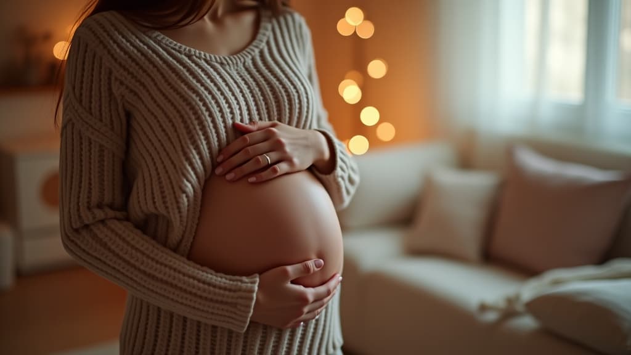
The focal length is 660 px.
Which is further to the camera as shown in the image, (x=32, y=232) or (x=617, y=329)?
(x=32, y=232)

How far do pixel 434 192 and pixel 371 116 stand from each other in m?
1.16

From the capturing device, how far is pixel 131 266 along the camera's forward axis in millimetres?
1013

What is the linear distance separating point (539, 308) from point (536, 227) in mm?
575

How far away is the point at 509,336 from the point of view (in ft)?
6.14

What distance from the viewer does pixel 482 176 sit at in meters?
2.63

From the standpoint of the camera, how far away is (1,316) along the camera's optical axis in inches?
114

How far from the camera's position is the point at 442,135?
10.5 feet

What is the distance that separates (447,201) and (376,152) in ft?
1.27

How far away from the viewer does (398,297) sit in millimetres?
2258

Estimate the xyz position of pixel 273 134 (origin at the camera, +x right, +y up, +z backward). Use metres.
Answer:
(-0.07, 0.07, -1.09)

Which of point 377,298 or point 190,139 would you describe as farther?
point 377,298

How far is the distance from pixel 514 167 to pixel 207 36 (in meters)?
1.66

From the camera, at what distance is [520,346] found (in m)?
1.84

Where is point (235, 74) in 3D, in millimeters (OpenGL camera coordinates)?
(-135, 173, -1111)

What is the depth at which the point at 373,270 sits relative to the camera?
2.39 m

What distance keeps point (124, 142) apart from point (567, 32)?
209 centimetres

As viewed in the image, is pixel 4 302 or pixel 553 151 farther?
pixel 4 302

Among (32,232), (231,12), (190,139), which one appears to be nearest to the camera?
(190,139)

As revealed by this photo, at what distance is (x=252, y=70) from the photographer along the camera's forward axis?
1139mm

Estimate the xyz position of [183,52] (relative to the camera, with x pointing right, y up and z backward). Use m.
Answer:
(-0.22, 0.20, -1.08)

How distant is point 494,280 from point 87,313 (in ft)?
5.89

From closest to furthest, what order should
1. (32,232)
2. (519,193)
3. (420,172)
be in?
(519,193), (420,172), (32,232)
